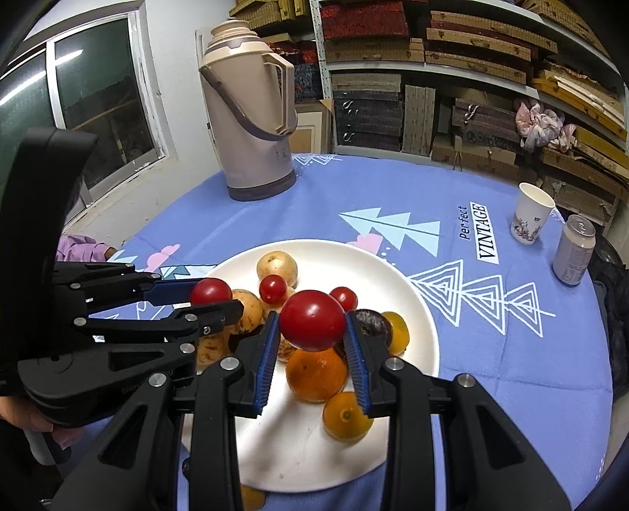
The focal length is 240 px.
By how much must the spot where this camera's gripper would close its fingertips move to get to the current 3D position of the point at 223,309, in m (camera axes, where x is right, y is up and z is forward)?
(-0.057, 0.004, 0.016)

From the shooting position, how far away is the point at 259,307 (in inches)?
8.04

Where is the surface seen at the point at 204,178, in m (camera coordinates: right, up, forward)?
(-0.692, 0.520, 1.402)

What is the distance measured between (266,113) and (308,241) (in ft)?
0.895

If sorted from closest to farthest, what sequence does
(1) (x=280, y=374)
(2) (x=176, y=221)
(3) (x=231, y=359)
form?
(3) (x=231, y=359) → (1) (x=280, y=374) → (2) (x=176, y=221)

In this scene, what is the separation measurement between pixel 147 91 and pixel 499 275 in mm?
1661

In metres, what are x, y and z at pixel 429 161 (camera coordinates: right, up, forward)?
(0.645, 0.526, 1.123)

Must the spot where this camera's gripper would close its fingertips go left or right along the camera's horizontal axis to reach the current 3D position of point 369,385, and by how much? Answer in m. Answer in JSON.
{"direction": "right", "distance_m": 0.018}

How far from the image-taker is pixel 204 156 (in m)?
1.340

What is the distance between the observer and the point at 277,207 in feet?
1.426

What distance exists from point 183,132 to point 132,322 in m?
1.487

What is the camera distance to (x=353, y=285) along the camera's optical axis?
0.848 feet

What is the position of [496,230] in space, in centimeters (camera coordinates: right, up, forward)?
(30.7, 4.7, 31.2)

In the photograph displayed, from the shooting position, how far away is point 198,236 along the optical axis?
39.8cm

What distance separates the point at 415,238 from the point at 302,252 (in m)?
0.166

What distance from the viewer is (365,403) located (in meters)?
0.067

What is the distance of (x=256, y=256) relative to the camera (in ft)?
0.935

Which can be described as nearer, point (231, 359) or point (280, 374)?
point (231, 359)

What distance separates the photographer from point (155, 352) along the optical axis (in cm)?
8.1

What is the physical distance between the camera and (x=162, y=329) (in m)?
0.096

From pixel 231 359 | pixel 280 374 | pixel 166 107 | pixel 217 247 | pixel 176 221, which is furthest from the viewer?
pixel 166 107

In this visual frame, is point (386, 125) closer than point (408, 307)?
No

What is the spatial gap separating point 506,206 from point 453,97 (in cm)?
93.0

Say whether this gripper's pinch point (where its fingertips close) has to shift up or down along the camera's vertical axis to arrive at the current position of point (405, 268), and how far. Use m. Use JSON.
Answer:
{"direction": "up", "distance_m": 0.024}

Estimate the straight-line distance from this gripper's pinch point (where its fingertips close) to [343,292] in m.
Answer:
0.099

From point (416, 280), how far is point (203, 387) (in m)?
0.257

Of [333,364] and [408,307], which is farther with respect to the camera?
[408,307]
